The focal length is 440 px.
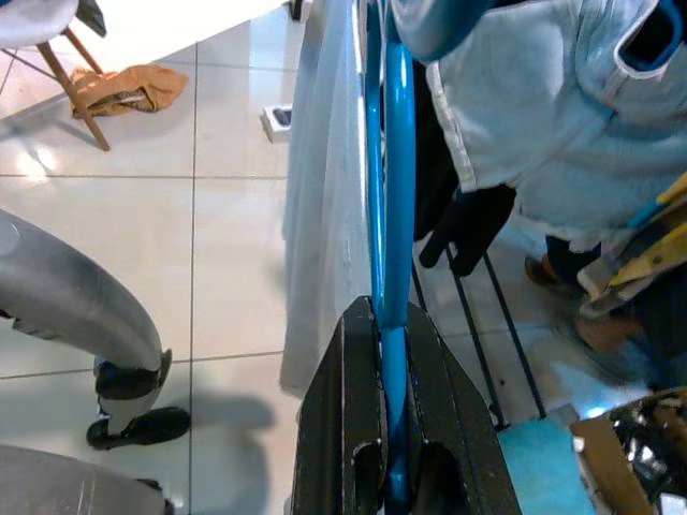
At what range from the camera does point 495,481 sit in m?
0.062

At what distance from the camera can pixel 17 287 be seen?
0.407m

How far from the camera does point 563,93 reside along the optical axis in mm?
555

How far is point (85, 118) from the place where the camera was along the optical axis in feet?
4.153

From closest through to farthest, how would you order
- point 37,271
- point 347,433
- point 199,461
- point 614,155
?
1. point 347,433
2. point 37,271
3. point 614,155
4. point 199,461

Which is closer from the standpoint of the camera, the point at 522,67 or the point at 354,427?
the point at 354,427

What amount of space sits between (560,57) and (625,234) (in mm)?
252

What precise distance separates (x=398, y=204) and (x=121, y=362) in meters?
0.613

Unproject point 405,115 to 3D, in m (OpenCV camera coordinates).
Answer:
(0.011, -0.022, 0.069)

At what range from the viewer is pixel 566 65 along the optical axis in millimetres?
543

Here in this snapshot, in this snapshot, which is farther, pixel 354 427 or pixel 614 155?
pixel 614 155

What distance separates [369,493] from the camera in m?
0.065

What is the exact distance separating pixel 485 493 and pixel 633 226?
0.623 m

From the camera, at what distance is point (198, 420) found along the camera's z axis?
0.958 meters

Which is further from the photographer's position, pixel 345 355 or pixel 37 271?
pixel 37 271

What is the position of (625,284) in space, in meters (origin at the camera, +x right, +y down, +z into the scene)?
(0.368, 0.045, 0.552)

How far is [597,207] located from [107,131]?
139.3 cm

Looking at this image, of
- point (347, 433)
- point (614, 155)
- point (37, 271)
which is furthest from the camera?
point (614, 155)

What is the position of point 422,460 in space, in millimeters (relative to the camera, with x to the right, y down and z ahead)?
(13, 32, 66)

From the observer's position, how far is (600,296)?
1.913ft

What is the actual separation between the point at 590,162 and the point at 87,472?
26.70 inches

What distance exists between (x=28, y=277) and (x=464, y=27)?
472mm

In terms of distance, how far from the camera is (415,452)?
6.7 cm
